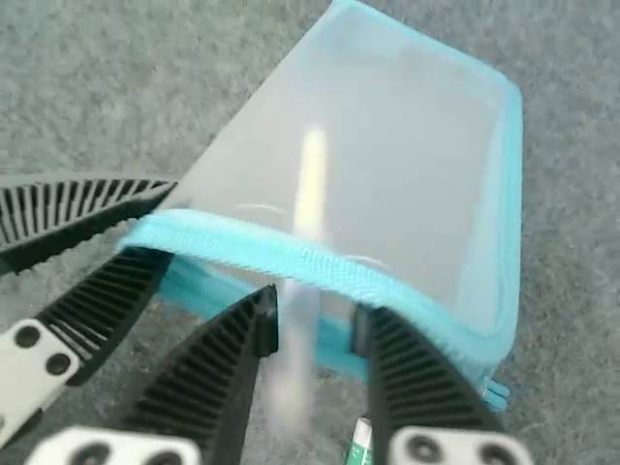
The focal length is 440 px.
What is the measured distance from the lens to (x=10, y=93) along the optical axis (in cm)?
25.8

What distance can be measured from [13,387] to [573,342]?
294 mm

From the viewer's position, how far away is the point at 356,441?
0.824ft

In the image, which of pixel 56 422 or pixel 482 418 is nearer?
pixel 482 418

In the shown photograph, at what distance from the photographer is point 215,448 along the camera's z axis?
0.260ft

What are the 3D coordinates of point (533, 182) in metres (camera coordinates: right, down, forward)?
(0.143, -0.034, 0.292)

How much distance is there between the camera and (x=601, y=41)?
31.3 centimetres

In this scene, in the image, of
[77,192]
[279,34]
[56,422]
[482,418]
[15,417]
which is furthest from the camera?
[279,34]

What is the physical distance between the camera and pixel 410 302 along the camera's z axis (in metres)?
0.125

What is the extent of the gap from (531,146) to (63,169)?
11.64 inches

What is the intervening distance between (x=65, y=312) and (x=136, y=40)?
197mm

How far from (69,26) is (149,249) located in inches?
7.75

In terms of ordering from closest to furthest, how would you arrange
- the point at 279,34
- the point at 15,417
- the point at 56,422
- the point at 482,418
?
the point at 482,418, the point at 15,417, the point at 56,422, the point at 279,34

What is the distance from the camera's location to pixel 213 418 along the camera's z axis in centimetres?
8.5

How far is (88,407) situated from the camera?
0.242m

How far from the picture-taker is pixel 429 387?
0.093 m

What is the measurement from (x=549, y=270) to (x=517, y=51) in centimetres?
15.4

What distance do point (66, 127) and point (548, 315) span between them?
31.8cm

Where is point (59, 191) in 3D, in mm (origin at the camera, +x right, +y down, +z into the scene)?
(-98, -16, 166)

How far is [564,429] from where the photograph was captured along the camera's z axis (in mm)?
270

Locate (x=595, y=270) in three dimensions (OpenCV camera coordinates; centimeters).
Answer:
(18.1, 2.5, 28.7)

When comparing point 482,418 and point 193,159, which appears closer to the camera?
point 482,418

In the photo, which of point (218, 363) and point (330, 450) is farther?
point (330, 450)
